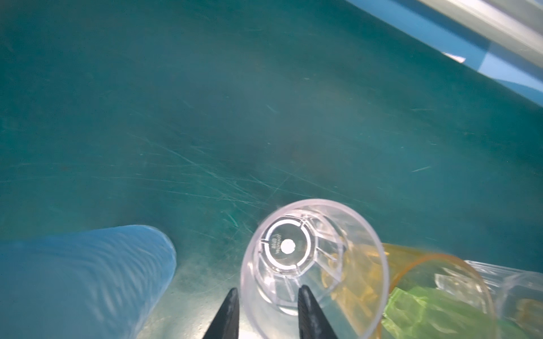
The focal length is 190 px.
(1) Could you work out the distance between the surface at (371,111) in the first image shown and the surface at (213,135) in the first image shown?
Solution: 174 millimeters.
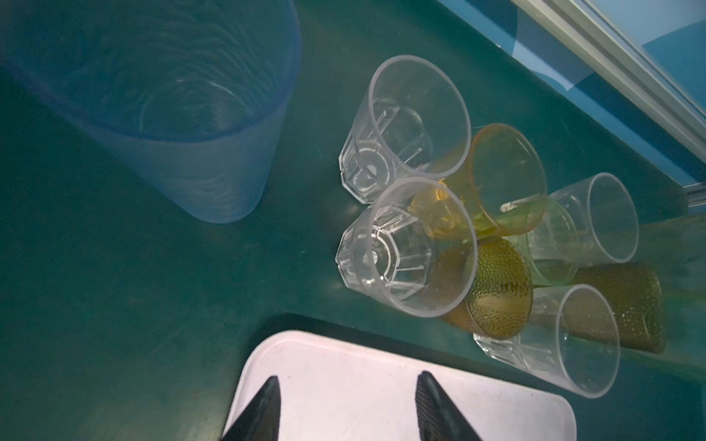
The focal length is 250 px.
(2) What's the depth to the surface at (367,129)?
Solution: 161 millimeters.
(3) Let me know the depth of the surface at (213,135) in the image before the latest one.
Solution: 187 millimeters.
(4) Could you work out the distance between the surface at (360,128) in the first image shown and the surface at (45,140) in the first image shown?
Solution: 302 millimeters.
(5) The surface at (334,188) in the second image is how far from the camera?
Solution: 233 millimeters.
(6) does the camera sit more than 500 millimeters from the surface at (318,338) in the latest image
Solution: No.
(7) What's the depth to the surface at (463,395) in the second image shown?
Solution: 252 millimeters.
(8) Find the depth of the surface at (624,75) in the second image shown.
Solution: 314 millimeters.
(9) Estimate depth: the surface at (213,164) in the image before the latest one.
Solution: 186 millimeters.
